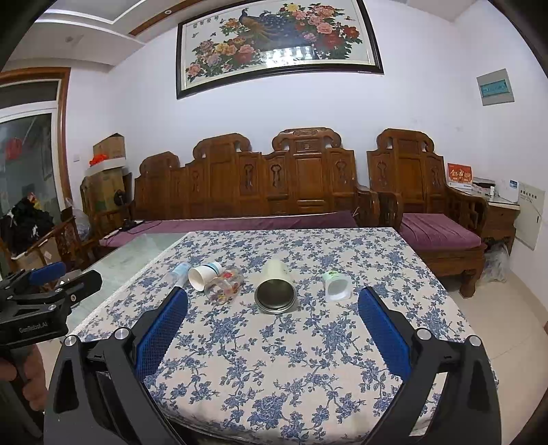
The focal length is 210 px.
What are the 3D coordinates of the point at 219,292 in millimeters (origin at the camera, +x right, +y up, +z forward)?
(-144, -167, 539)

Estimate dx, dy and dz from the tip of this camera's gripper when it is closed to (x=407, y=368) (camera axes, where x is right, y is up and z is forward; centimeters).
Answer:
(4.9, -1.5, -7.5)

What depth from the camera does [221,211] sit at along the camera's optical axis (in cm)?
169.1

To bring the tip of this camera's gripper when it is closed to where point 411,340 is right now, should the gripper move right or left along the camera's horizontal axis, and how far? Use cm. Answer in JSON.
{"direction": "right", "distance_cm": 5.5}

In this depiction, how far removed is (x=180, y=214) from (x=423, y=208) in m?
2.061

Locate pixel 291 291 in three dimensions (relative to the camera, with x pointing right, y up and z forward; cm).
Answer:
(4.3, -13.9, 47.4)

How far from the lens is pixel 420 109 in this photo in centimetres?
119.4

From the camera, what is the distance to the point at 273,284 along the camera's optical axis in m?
0.475

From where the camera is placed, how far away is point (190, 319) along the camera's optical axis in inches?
17.25

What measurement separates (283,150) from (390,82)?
110.0cm

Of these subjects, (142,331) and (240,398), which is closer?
(142,331)

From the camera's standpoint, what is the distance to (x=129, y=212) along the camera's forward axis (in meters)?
1.852

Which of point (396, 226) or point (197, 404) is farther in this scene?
point (396, 226)

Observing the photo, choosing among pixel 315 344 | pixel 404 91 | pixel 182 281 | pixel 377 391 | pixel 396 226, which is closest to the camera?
pixel 377 391

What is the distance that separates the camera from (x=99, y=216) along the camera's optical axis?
57.87 inches

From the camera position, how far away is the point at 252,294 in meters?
0.526

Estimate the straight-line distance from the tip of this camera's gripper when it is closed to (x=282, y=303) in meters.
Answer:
0.361

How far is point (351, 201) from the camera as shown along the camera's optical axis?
1.463 meters

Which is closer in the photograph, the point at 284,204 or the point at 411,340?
the point at 411,340

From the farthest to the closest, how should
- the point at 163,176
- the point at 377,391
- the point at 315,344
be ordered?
the point at 163,176 > the point at 315,344 > the point at 377,391

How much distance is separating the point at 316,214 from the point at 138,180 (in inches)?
71.41

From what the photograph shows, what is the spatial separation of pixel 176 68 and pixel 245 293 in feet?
7.032

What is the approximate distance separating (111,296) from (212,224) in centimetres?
105.0

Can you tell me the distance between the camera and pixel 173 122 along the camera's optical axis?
1651mm

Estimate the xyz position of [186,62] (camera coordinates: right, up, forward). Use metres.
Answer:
(-0.820, 1.604, 1.406)

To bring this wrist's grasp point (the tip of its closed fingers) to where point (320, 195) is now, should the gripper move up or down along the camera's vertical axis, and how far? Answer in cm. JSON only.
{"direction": "up", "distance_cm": 29.9}

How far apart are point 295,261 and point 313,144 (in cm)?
112.3
